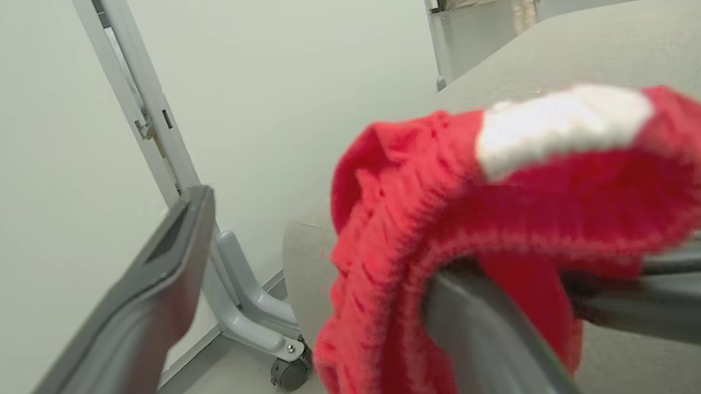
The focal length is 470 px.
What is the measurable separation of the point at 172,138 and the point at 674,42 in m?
0.831

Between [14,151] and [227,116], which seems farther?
[227,116]

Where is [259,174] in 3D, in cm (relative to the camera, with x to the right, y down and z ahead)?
(-18.5, -4.6, 95.6)

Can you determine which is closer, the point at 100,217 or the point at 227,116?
the point at 100,217

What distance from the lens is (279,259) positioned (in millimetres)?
1009

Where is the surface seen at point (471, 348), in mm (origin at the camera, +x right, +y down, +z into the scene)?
(18, 23, 76)

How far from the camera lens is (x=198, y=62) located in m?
0.824

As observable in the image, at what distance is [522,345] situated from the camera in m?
0.071

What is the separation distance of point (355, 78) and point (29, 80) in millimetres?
737

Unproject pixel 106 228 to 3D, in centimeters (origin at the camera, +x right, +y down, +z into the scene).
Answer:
(-38.8, 5.2, 71.8)

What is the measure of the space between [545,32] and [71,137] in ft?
3.164

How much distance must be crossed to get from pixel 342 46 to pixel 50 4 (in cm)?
65.6

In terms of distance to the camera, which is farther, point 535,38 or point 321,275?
point 535,38

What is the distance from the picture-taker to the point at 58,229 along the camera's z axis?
2.162ft

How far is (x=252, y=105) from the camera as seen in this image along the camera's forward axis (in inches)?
36.50

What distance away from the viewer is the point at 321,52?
1074mm

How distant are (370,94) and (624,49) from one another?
0.571 metres

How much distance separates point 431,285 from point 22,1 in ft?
2.469

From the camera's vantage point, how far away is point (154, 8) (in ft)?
2.470

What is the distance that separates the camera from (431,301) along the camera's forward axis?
0.299 ft

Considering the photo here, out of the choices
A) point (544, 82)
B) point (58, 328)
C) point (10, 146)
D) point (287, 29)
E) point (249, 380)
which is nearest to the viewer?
point (10, 146)

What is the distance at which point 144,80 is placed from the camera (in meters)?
0.752

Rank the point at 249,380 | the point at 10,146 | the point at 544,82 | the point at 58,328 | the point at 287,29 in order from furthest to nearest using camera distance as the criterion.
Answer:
the point at 287,29
the point at 249,380
the point at 544,82
the point at 58,328
the point at 10,146
